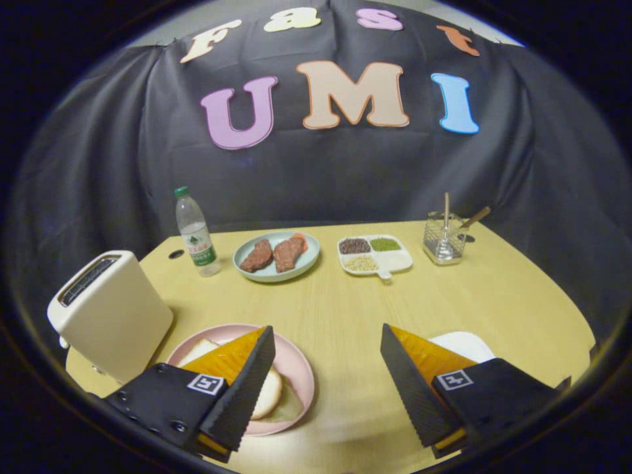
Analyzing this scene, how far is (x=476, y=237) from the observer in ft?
1.770

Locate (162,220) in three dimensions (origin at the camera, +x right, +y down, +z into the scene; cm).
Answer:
(-67.4, -8.8, 76.7)

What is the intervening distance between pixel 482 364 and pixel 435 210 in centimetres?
76.1

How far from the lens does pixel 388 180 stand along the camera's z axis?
0.687m

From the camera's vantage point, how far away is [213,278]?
1.521 feet

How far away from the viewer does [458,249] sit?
16.23 inches

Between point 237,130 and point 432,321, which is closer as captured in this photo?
point 432,321

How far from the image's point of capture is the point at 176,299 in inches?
15.05

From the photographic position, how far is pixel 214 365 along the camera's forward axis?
3.28 inches

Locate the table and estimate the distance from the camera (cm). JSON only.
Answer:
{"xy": [338, 309], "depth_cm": 35.0}

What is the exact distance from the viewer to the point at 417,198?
27.72 inches

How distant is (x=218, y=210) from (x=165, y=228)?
298 mm

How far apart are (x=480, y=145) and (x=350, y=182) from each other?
53.9 centimetres

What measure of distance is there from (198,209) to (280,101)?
488 millimetres

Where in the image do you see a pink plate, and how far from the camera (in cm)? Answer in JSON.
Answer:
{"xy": [299, 368], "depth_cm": 22.4}

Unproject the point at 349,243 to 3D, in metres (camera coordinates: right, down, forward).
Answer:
(0.084, 0.018, 0.533)

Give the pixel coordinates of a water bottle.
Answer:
[195,236]

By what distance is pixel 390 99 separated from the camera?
542 millimetres

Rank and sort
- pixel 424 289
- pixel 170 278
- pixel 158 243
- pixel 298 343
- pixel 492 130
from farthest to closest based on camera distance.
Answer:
pixel 158 243 > pixel 492 130 > pixel 170 278 > pixel 424 289 > pixel 298 343

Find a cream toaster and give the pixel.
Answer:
(114,319)

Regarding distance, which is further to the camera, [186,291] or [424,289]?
[186,291]

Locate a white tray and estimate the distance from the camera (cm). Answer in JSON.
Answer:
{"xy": [467, 343], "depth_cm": 21.7}
